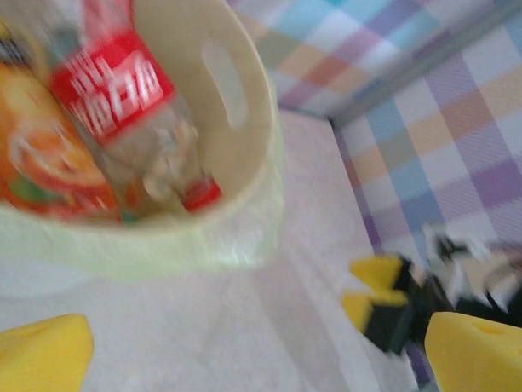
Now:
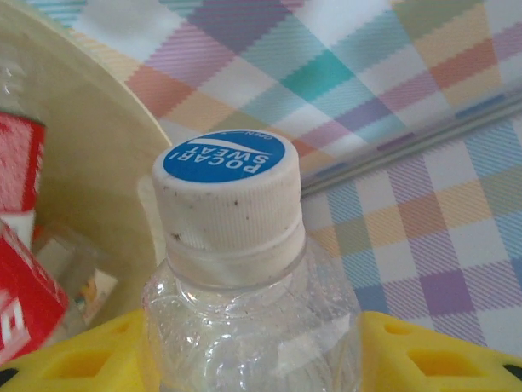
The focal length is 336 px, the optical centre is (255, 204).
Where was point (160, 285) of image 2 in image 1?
moved
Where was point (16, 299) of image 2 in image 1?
[148, 61]
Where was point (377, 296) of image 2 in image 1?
[428, 202]
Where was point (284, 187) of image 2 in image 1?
moved
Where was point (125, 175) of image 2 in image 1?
[191, 40]
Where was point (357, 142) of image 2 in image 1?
[390, 51]
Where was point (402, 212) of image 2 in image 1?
[445, 115]
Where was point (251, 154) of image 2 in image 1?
out of view
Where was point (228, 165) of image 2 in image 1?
moved
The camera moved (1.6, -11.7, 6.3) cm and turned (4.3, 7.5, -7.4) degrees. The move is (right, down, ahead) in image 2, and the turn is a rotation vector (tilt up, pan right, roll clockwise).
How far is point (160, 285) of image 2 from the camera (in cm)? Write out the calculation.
In image 1: it moved, so can't triangulate
Estimated depth: about 9.0 cm
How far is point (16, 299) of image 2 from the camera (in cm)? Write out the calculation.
In image 1: (148, 61)
Lens distortion: small
Corrected for the turn = (148, 61) rotated by (-4.3, -7.5, 7.4) degrees = (120, 68)
Shift in y = 68 - 299 = -231 px
Pixels from centre = 68 - 204 = -136 px
Depth = (focal length * move down - pixels from centre * move ahead) / shift = (336 * (-11.7) - (-136) * 6.3) / (-231) = (-3931.2 - (-856.8)) / (-231) = -3074.4 / (-231) = 13.3 cm
